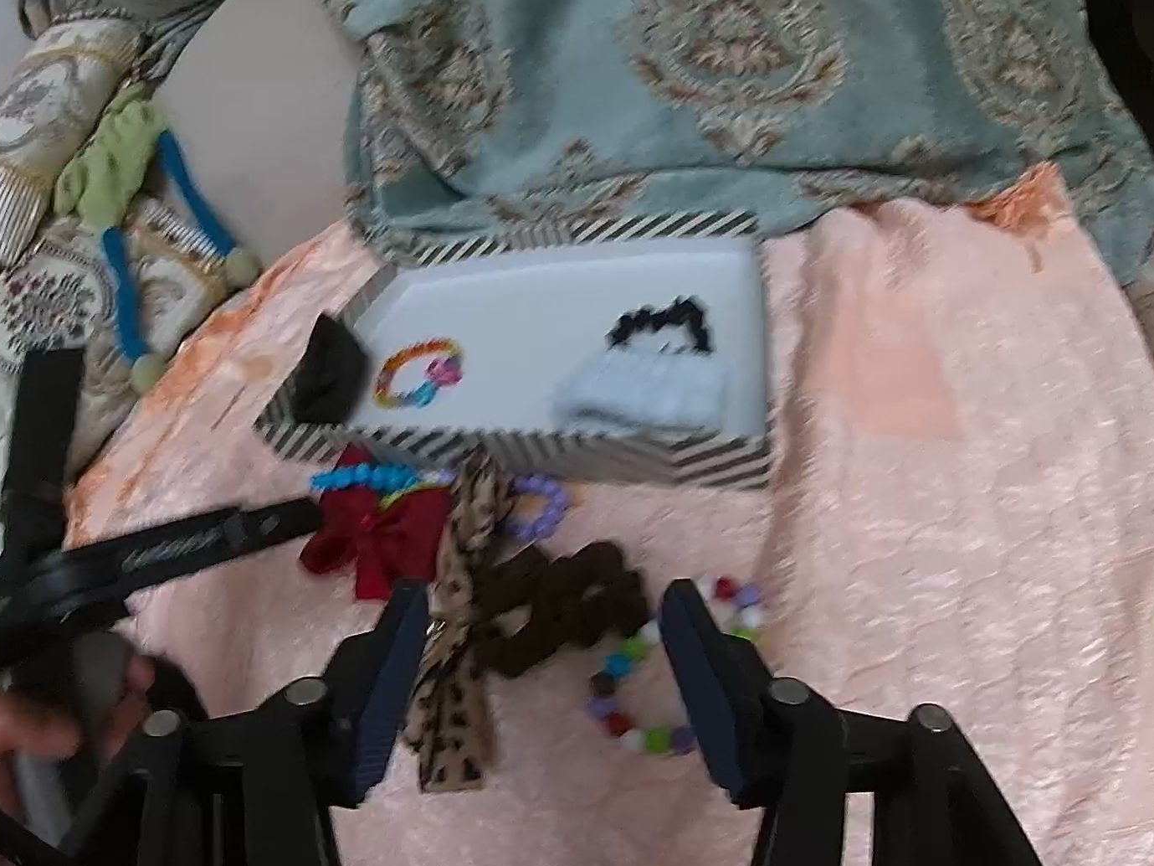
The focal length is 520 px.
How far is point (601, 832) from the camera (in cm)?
15.0
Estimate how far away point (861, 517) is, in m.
0.194
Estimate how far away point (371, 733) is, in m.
0.073
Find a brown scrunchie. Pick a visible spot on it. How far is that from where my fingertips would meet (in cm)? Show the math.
Where the fingertips would meet: pixel (538, 602), depth ≈ 12.9 cm
Brown scrunchie: pixel (582, 596), depth ≈ 19.6 cm
Forward = object depth - fingertip depth = 19.6 - 12.9 = 6.7 cm
Right of the fingertips ≈ 1.8 cm
Down from the fingertips ≈ 1.7 cm
Straight-line distance = √(forward² + right² + down²) = √(6.7² + 1.8² + 1.7²) = 7.1 cm
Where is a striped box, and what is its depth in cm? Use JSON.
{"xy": [708, 460], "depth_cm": 21.6}
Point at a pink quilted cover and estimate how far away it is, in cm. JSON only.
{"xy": [973, 532], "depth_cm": 16.8}
